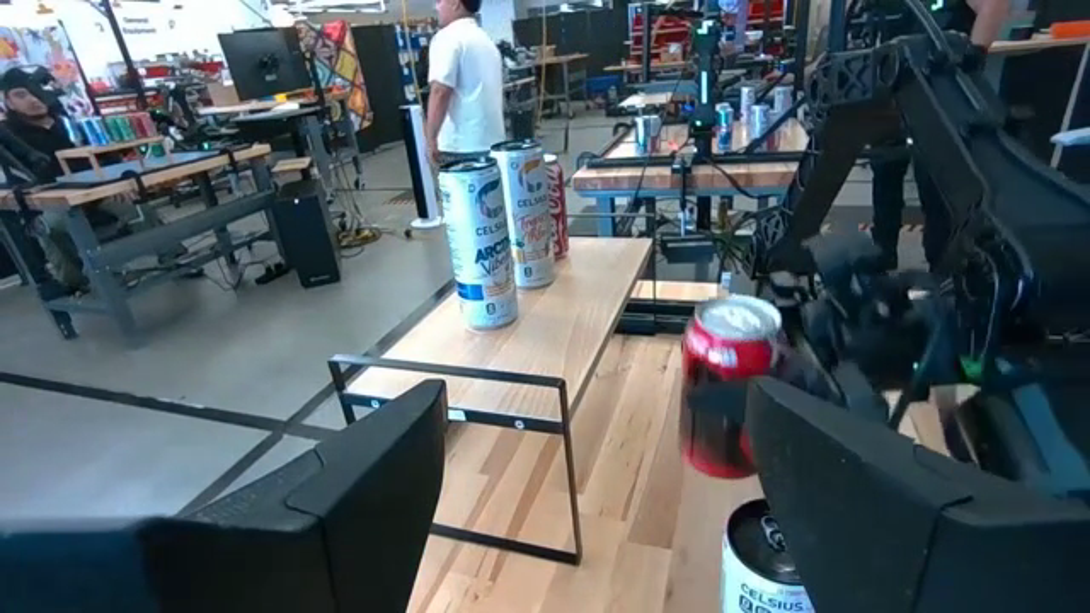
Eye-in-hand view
How much does the slim can seen at (470,194) measure along its longest side? Tell me briefly.
Answer: Looks like 15.6 centimetres.
Determine the physical width of the slim can seen at (470,194). Tell me briefly.
Answer: Close to 5.3 centimetres.
Estimate the distance that separates the slim can seen at (470,194) and the red Coca-Cola can seen at (733,332). Tell me briefly.
Answer: My estimate is 25.4 centimetres.
